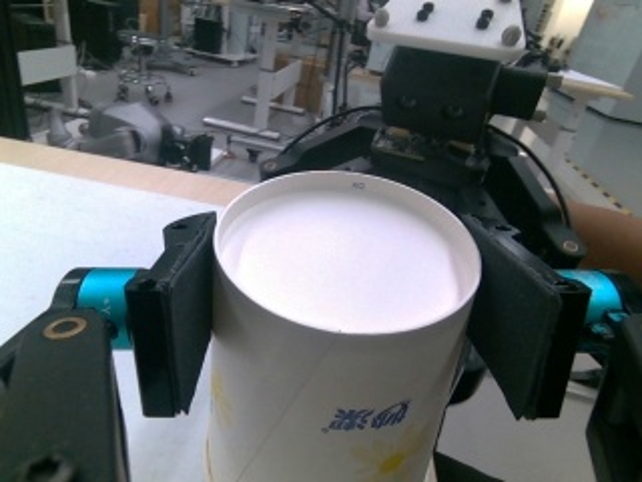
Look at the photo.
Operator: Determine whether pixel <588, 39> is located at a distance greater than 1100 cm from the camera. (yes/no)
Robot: no
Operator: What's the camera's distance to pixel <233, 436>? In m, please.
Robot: It's 0.096 m away.
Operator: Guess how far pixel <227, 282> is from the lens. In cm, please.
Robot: Looks like 8.4 cm.
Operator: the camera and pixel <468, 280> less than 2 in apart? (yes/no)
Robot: no
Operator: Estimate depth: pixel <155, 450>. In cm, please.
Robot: Looks like 23.1 cm.
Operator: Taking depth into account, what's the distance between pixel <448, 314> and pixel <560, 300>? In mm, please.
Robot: Around 18 mm, point to point.
